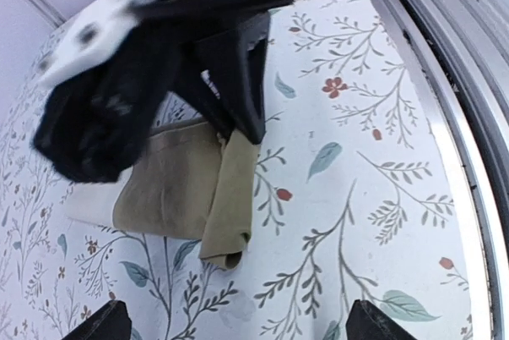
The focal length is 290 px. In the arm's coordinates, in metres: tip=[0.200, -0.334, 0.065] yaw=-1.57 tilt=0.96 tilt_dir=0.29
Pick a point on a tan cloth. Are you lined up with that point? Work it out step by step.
Tan cloth: pixel (188, 189)
Going straight down, the gripper lands at: (281, 313)
Gap right in the image ~ -0.056 m
Gap up in the image ~ 0.077 m
Image right, in the arm's axes = (cos(yaw), sin(yaw)) = (cos(-1.57), sin(-1.57)) = (0.001, -1.000)
Image up, in the arm's axes = (-sin(yaw), cos(yaw)) = (1.000, 0.001)
Move = gap right * image right + gap up * image up = -0.056 * (0.001, -1.000) + 0.077 * (1.000, 0.001) = (0.077, 0.056) m
Goal = tip + move = (0.200, -0.334) + (0.077, 0.056) = (0.277, -0.278) m
Distance to move = sqrt(0.077**2 + 0.056**2) = 0.095 m
Lined up (within 0.02 m)? 0.095 >= 0.02, so no
